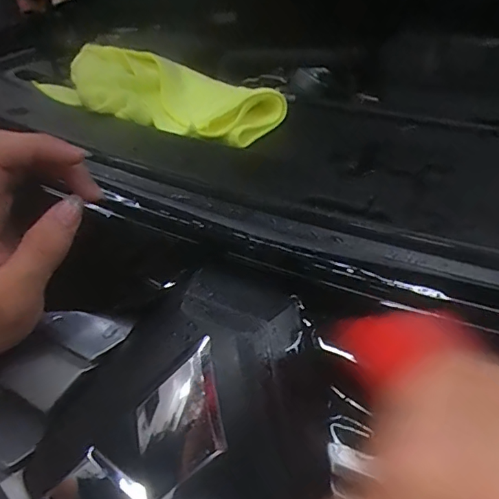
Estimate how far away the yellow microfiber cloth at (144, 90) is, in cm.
50.1
